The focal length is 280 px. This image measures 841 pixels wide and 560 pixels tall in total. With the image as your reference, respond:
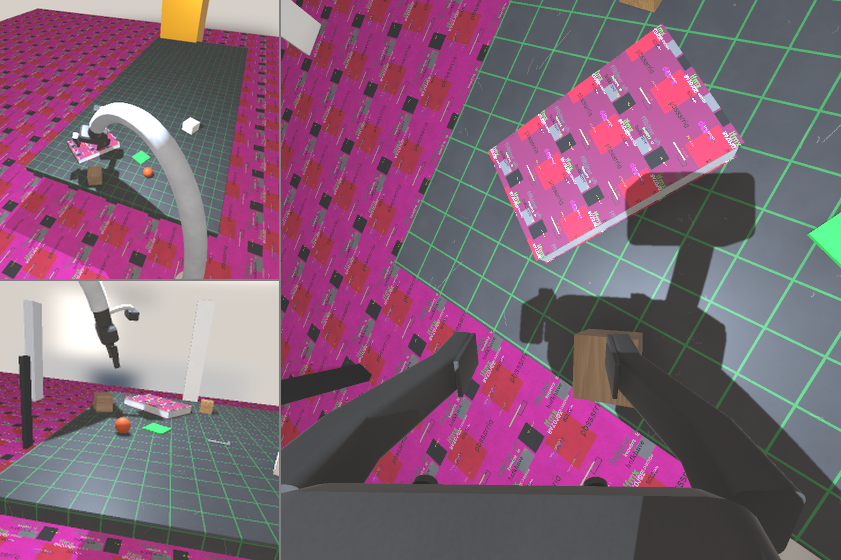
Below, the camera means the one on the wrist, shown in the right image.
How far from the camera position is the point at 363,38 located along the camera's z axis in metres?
1.54

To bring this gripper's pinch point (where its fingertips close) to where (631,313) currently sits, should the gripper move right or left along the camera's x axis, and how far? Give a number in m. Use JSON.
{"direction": "right", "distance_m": 0.079}

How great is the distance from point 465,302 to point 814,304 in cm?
34.1

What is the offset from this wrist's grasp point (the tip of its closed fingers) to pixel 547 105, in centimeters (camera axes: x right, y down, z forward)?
(-0.6, -23.4, 18.5)

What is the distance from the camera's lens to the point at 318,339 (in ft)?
4.90

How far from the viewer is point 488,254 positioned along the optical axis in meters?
0.34

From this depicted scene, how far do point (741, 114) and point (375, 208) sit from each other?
1.62 meters

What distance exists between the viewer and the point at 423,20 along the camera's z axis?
139.7cm

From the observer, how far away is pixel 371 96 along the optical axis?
148.8cm

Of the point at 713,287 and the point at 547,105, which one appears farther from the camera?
the point at 547,105

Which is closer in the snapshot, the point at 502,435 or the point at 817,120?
the point at 817,120

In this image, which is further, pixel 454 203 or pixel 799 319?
pixel 454 203

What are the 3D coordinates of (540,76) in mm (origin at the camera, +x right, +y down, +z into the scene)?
(-24, -238, 328)

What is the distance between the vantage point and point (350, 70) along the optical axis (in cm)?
156.2

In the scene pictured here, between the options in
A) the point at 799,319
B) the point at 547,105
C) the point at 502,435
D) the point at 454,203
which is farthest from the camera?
the point at 502,435

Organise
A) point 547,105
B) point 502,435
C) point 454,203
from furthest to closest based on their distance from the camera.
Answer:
point 502,435 > point 454,203 > point 547,105

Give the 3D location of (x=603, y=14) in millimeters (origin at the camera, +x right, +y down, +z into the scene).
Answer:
(47, -291, 307)

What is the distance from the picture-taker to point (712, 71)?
26.5cm

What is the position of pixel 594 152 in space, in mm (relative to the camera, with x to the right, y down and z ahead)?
(32, -124, 272)

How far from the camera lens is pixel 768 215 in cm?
24.2

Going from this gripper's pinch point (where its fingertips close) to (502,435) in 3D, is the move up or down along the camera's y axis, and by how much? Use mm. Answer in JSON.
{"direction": "down", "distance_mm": 571}

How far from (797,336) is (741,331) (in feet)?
0.13

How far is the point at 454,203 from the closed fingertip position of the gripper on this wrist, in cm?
28.6

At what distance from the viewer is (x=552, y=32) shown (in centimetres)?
32.7

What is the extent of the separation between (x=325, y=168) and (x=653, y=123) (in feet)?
6.53

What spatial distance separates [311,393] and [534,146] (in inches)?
55.12

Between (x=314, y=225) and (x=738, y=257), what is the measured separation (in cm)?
205.2
